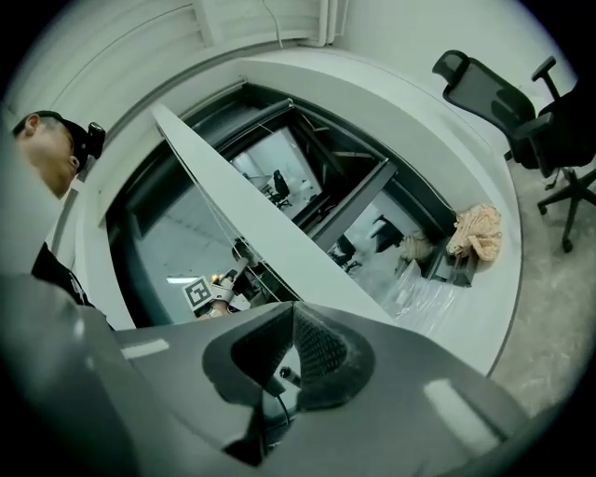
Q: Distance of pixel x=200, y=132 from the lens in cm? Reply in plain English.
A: Depth: 92.4 centimetres.
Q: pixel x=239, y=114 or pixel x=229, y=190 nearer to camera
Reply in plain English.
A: Going with pixel x=229, y=190.
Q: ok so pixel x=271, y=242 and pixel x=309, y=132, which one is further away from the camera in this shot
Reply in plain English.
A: Pixel x=309, y=132 lies farther out.
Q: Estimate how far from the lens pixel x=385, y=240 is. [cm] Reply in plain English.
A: Estimated at 136.8 centimetres.
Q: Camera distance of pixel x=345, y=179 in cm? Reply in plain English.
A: It's 95.4 centimetres away.
